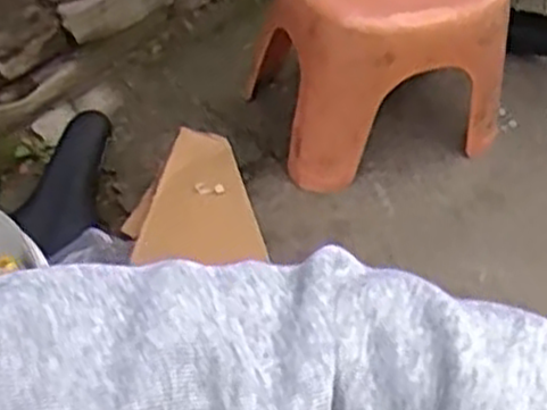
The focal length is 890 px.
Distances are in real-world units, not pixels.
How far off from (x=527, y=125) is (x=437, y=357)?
1.137 metres

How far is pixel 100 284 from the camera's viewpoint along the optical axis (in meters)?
0.263

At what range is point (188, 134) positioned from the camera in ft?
3.608

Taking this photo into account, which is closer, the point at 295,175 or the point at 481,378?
the point at 481,378

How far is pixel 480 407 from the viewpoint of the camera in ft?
0.785

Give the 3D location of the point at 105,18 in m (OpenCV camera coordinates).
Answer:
(-0.240, -0.266, 1.289)

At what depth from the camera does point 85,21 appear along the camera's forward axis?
4.207 ft

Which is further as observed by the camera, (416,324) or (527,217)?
(527,217)

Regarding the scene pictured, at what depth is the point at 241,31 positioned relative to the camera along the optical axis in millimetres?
1512

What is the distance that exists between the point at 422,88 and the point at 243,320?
3.593ft

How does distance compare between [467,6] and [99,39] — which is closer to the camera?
[467,6]

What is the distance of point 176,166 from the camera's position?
1.108 meters

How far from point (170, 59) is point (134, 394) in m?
1.251

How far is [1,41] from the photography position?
1217 millimetres

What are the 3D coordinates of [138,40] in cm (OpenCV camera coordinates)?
(-20.4, -24.8, 136.0)

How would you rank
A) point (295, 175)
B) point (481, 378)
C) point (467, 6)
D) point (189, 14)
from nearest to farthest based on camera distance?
point (481, 378) < point (467, 6) < point (295, 175) < point (189, 14)

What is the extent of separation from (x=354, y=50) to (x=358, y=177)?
0.206 m

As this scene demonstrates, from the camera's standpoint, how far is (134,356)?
235 mm

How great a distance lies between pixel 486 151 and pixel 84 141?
0.566m

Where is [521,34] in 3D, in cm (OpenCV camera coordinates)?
(38.2, -26.2, 136.3)

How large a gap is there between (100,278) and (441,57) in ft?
2.977

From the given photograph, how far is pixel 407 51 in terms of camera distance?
1.091 metres

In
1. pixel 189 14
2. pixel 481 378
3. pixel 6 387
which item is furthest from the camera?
pixel 189 14
